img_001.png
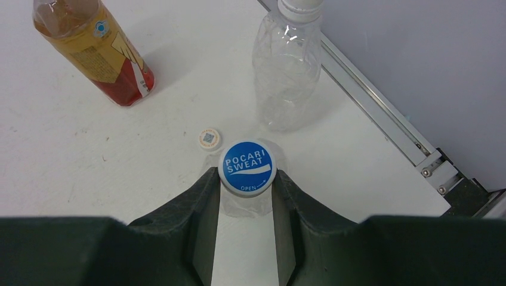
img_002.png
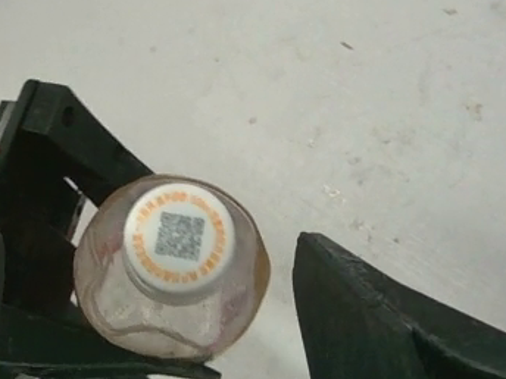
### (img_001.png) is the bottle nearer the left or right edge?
left

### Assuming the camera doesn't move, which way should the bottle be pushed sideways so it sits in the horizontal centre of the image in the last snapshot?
right

